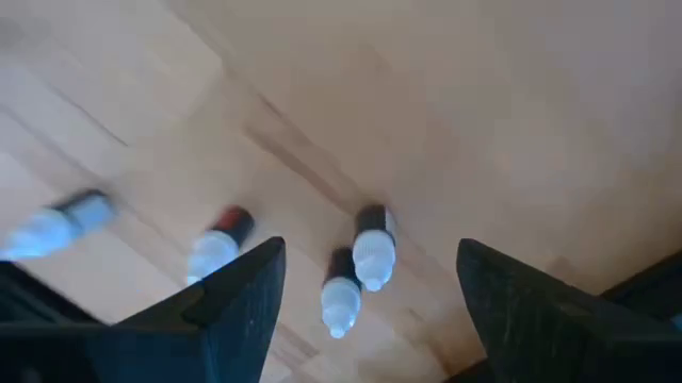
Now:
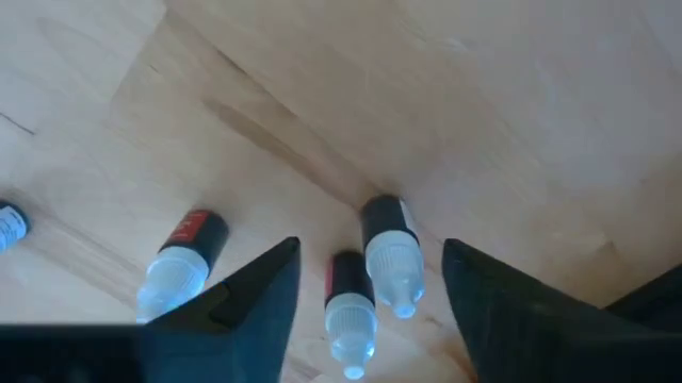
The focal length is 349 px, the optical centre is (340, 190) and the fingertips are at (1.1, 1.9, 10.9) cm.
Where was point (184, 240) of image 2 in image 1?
[221, 226]
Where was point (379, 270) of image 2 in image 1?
[361, 260]
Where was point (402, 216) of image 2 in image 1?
[384, 220]
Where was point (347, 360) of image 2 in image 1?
[333, 324]
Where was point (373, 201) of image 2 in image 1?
[365, 209]
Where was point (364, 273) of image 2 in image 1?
[352, 263]
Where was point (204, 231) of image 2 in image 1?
[235, 221]
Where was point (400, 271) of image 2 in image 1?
[377, 262]
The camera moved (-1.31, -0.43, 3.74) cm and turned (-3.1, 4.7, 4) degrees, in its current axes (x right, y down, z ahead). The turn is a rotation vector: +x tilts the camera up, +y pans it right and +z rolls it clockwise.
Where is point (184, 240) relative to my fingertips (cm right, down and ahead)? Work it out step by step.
Match in image 1: (221, 226)
Lens distortion: small
With the camera's turn undone = (221, 226) rotated by (3.1, -4.7, -4) degrees = (191, 217)
Disparity in y = 217 - 240 = -23 px
Pixels from centre = 217 - 190 = 27 px
Depth = (focal length * move down - pixels from centre * move ahead) / disparity = (349 * (-0.43) - 27 * 3.74) / (-23) = (-150.07 - 100.98) / (-23) = -251.05 / (-23) = 10.9 cm
Right of the camera = (x - centre x) * depth / focal length = (184 - 340) * 10.9 / 349 = -4.9 cm
Down from the camera = (y - centre y) * depth / focal length = (240 - 190) * 10.9 / 349 = 1.6 cm
Offset = (right, down, depth) - fingertips = (-4.9, 1.6, 10.9) - (1.1, 1.9, 10.9) = (-6.0, -0.3, 0.0) cm
Would closing now pinch that exact spot? no
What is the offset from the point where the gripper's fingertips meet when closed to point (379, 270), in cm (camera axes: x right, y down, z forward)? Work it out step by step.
Match in image 1: (361, 260)
Lens distortion: small
With the camera's turn undone = (361, 260) rotated by (3.1, -4.7, -4) degrees = (336, 240)
Disparity in x = 336 - 379 = -43 px
Pixels from centre = 336 - 340 = -4 px
Depth = (focal length * move right - pixels from centre * move ahead) / disparity = (349 * (-1.31) - (-4) * 3.74) / (-43) = (-457.19 - (-14.96)) / (-43) = -442.23 / (-43) = 10.3 cm
Right of the camera = (x - centre x) * depth / focal length = (379 - 340) * 10.3 / 349 = 1.2 cm
Down from the camera = (y - centre y) * depth / focal length = (270 - 190) * 10.3 / 349 = 2.4 cm
Offset = (right, down, depth) - fingertips = (1.2, 2.4, 10.3) - (1.1, 1.9, 10.9) = (0.1, 0.5, -0.6) cm
Would closing now pinch that exact spot? yes
